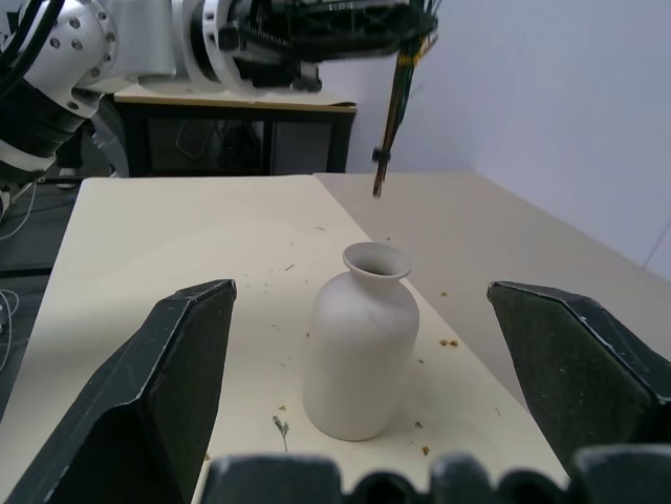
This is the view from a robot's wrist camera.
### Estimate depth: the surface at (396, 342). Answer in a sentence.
From where the picture was taken, the surface at (396, 342) is about 10.7 inches away.

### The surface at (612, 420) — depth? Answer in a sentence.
The surface at (612, 420) is at a depth of 2.5 inches.

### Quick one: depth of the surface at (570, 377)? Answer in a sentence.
The surface at (570, 377) sits 2.9 inches from the camera.

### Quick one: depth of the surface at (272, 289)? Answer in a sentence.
The surface at (272, 289) lies at roughly 18.1 inches from the camera.

